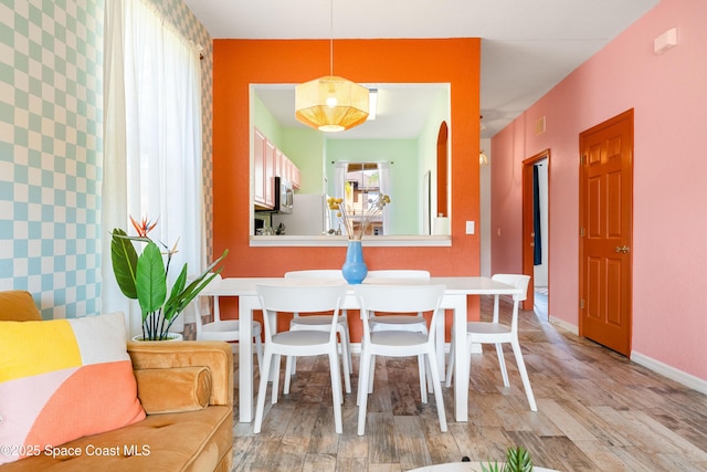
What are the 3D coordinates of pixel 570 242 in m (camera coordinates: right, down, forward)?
(2.36, 0.07, 4.67)

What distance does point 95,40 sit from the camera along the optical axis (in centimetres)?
221

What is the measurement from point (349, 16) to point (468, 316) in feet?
8.97

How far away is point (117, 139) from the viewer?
2232 mm

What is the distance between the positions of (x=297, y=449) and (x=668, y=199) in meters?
3.07

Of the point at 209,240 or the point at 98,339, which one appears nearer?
the point at 98,339

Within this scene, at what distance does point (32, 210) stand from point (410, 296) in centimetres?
173

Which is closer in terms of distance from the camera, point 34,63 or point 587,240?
point 34,63

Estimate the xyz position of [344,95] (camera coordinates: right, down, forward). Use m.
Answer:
(-0.06, -0.92, 2.82)

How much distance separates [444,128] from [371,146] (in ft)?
10.4

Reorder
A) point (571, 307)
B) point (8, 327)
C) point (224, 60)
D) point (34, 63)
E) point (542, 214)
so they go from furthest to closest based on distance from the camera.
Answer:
point (542, 214) → point (571, 307) → point (224, 60) → point (34, 63) → point (8, 327)

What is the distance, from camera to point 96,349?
138cm

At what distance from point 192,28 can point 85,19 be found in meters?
1.42

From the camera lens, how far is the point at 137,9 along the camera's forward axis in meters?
2.51

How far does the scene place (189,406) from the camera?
150 centimetres

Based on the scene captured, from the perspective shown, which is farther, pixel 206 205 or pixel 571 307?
pixel 571 307

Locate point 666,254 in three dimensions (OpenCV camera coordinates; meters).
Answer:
(2.31, 0.14, 3.17)

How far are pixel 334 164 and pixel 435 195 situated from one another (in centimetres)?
296

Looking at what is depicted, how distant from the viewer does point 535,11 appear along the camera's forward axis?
11.1 ft

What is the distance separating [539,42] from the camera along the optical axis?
3898mm

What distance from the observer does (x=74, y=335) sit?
4.43ft

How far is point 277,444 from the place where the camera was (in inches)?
82.8

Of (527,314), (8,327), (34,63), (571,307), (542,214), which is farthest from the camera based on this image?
(542,214)
